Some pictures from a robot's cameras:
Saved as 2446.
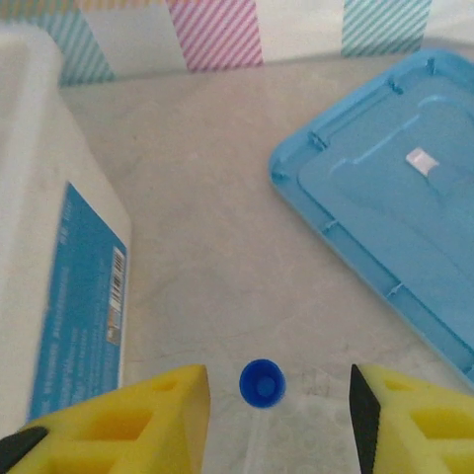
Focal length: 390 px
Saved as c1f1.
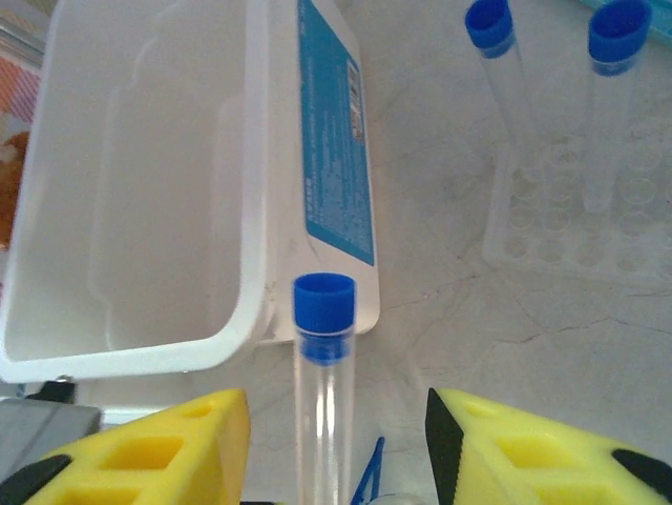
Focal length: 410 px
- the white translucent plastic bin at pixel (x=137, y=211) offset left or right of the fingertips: 7.0 in to the left
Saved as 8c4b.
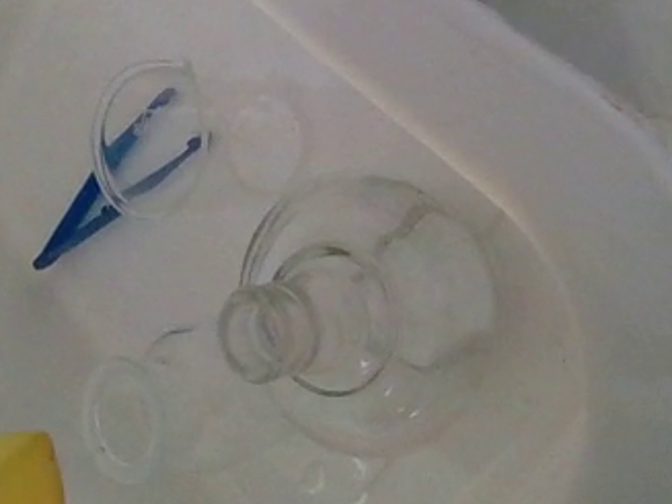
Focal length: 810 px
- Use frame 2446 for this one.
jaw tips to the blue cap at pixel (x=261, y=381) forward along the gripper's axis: 1.1 in
